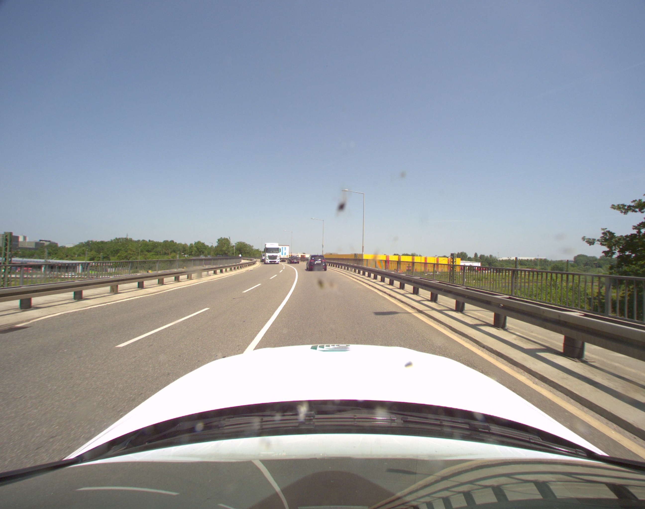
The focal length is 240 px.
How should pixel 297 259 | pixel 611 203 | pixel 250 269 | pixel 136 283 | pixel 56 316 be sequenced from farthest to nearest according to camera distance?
pixel 297 259
pixel 250 269
pixel 136 283
pixel 611 203
pixel 56 316

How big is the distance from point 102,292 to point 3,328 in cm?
408

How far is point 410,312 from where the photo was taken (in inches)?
248

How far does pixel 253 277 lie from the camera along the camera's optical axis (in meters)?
16.5

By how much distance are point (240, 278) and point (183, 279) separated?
3201 mm

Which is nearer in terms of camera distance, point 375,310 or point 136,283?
point 375,310

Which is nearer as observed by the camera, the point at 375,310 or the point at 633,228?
the point at 375,310

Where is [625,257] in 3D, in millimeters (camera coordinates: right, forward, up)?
(10978, 8861, -164)

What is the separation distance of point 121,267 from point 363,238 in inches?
834

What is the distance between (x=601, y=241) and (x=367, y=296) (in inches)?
325

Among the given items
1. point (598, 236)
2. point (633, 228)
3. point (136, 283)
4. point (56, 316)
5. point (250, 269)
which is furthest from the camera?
point (250, 269)

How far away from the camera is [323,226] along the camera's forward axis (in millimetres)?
48259

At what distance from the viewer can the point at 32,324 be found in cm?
559

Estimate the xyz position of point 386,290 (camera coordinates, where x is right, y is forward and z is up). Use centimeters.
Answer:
(241, 971, -149)

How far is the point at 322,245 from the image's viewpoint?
157ft

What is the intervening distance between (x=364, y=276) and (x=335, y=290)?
5.48 metres

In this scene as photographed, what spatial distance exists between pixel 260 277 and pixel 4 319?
11.0 metres

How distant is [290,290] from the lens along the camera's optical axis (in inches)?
401

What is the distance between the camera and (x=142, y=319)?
5857 millimetres

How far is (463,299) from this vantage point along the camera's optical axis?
5322 mm

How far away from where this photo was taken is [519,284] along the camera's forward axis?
23.9ft

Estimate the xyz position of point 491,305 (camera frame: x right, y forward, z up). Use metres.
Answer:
(3.05, 4.47, -0.95)

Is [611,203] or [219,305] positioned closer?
[219,305]
